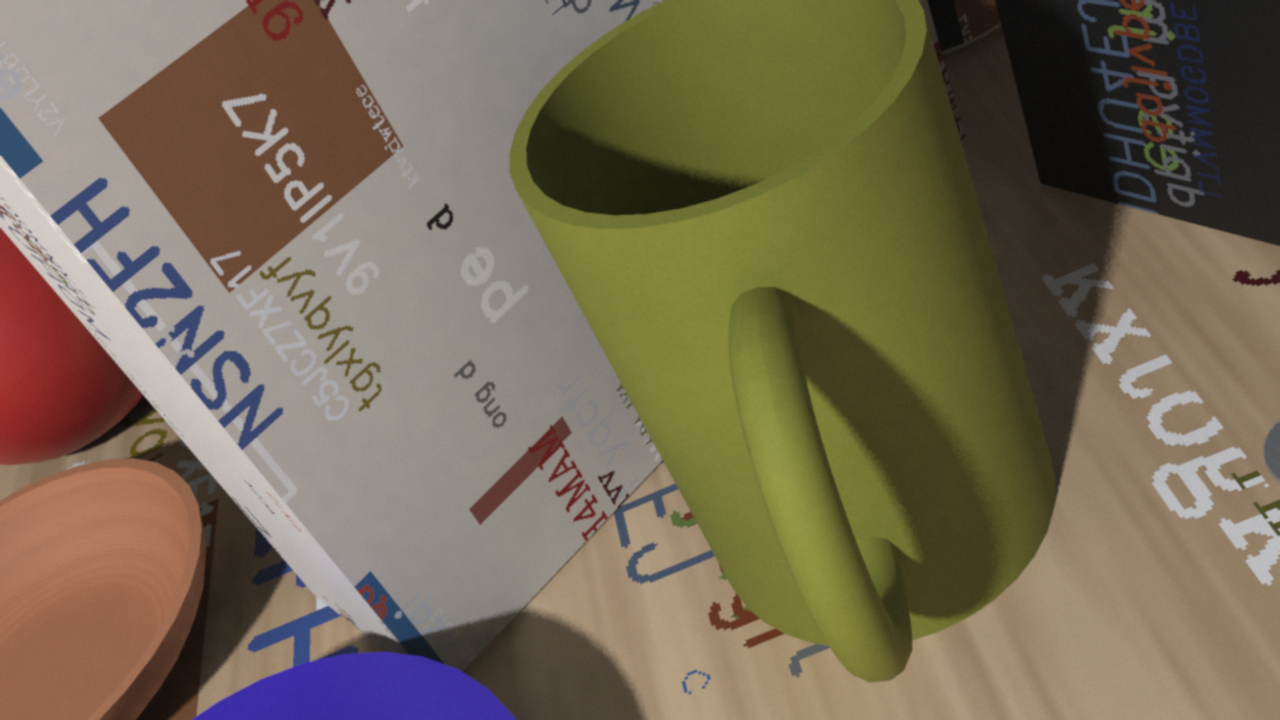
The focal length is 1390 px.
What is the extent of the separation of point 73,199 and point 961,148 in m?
0.14

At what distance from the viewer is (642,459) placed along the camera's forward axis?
30.8 centimetres

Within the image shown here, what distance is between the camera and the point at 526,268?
0.27 m

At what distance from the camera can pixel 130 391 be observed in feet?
1.29

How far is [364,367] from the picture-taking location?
253mm

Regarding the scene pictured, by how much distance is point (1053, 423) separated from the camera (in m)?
0.28

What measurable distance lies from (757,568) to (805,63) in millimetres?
91

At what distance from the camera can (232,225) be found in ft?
0.75

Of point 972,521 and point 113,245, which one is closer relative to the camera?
point 113,245

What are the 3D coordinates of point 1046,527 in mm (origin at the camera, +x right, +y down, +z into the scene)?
(76, 31, 259)

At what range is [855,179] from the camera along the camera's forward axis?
7.67 inches

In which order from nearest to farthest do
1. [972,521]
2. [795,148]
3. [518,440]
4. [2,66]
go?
[2,66]
[972,521]
[795,148]
[518,440]

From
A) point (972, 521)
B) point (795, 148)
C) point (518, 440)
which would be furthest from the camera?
point (518, 440)

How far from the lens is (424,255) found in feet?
0.84

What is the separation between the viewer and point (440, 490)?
0.27 metres

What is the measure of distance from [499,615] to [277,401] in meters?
0.08

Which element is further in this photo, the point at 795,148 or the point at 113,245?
the point at 795,148

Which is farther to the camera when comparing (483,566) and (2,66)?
(483,566)

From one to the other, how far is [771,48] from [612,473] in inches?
4.02

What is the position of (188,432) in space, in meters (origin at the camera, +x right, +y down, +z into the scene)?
(-0.089, 0.014, 0.275)

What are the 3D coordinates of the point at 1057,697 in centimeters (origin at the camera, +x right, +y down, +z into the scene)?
(7.1, 5.7, 23.5)

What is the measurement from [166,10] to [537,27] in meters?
0.07

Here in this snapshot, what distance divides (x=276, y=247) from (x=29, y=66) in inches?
1.93
